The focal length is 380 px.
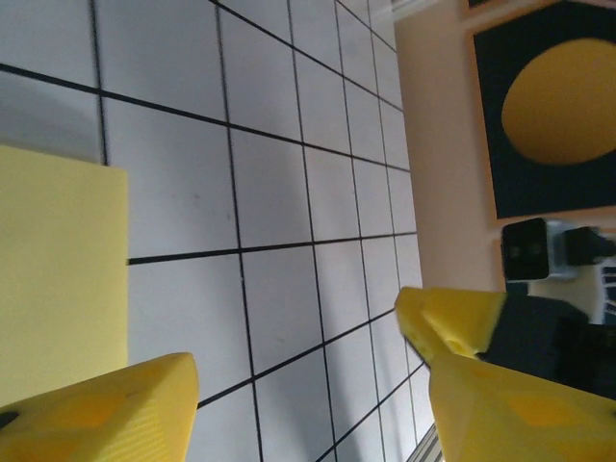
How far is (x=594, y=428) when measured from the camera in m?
0.060

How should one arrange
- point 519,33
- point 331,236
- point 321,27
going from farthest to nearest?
point 519,33
point 321,27
point 331,236

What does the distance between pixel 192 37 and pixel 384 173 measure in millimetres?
329

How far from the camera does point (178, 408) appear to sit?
8.2 cm

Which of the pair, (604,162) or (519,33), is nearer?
(604,162)

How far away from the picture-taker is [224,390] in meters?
0.271

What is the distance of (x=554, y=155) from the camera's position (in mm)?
572

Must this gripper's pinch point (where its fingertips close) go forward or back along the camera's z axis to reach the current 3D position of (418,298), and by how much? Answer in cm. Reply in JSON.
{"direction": "forward", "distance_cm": 13.5}

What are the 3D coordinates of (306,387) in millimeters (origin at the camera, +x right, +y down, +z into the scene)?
(0, 141, 347)

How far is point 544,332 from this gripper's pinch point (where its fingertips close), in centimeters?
15.7

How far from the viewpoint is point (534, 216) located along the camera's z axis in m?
0.587

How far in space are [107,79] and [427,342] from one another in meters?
0.246

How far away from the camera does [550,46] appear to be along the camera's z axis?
0.573 metres

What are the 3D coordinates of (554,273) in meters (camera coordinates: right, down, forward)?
(0.149, 0.024, 0.227)

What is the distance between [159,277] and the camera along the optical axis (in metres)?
0.240

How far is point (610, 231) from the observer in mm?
538

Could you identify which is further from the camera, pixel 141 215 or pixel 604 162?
pixel 604 162

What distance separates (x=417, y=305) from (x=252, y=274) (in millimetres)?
135

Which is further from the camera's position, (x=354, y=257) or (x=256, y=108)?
(x=354, y=257)

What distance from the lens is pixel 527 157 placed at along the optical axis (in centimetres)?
59.0

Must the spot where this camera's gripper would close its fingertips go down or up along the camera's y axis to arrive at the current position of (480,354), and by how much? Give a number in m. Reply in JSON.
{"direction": "down", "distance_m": 0.026}

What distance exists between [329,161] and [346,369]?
225mm

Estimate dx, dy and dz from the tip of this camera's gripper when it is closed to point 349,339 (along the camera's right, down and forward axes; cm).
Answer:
(4.6, 8.2, 32.4)

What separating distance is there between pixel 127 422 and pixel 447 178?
66.3cm

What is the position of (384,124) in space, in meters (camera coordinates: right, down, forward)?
(0.115, -0.159, 0.557)

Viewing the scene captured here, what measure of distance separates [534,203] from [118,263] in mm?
594

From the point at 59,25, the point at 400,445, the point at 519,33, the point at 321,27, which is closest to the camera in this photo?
the point at 59,25
